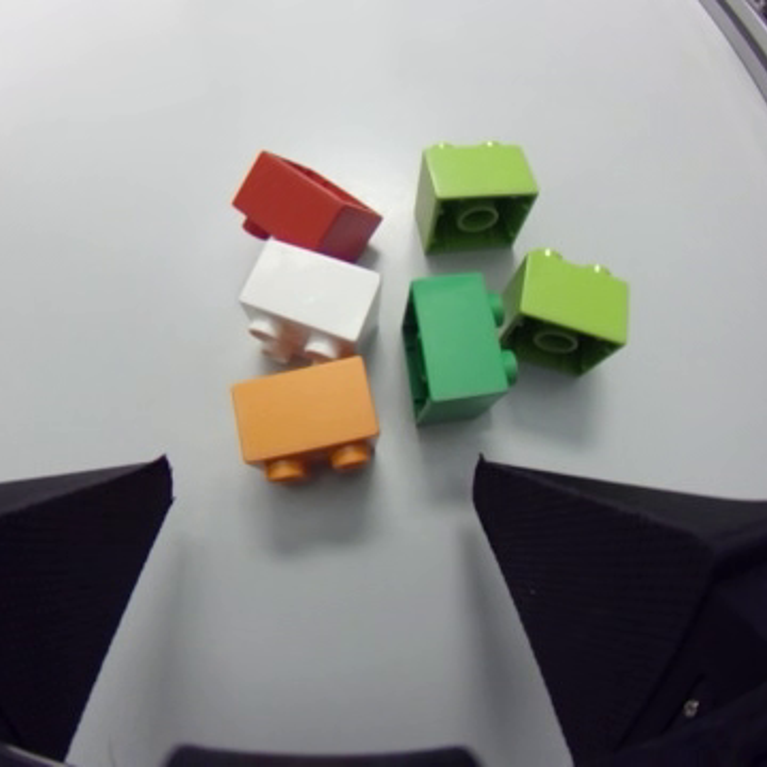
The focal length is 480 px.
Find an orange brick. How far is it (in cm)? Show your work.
Location: (303, 416)
Edge pixels: (241, 438), (374, 408)
Size in the image = √((374 - 241)² + (438 - 408)²) = 136 px
Physical size ≈ 3.1 cm
Distance = focal length · physical size / size in the image = 480 · 3.1 / 136 = 10.9 cm
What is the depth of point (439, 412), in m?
0.120
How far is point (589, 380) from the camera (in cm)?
13.6
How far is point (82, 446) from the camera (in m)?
0.142
